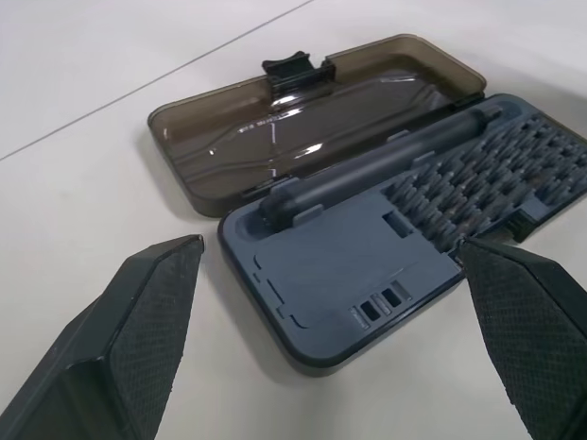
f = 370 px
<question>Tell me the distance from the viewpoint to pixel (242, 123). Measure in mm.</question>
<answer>226 millimetres</answer>
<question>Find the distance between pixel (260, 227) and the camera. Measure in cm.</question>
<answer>16.4 centimetres</answer>
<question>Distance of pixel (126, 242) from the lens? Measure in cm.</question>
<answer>18.3 centimetres</answer>
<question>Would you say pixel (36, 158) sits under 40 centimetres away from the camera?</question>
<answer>Yes</answer>
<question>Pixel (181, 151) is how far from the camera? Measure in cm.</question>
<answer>21.0 centimetres</answer>
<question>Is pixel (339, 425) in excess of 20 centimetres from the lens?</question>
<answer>No</answer>
